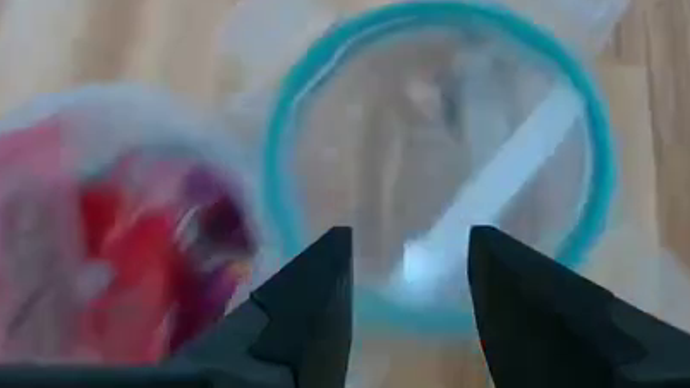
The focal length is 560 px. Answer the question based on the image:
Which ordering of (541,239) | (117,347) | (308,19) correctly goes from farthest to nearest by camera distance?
(308,19), (541,239), (117,347)

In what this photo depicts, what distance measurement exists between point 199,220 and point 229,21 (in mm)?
148

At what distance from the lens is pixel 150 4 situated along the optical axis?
1.112ft

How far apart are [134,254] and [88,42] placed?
0.19 m

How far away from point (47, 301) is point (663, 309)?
0.24 meters

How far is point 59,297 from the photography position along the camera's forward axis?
209 mm

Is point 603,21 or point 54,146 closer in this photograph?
point 54,146

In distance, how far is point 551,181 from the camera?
0.843ft

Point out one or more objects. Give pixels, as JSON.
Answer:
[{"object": "whitish candy", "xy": [490, 196]}]

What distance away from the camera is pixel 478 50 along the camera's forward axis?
0.28 m

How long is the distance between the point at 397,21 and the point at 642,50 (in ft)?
0.40

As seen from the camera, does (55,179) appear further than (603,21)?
No

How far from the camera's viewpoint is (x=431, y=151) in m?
0.28

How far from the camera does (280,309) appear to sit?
7.1cm

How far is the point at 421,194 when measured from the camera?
10.87 inches

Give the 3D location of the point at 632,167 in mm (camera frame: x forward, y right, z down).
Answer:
(248, 131, -12)

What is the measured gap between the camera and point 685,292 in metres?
0.23

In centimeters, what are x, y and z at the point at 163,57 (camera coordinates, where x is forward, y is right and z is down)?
(32.5, -10.6, -8.0)
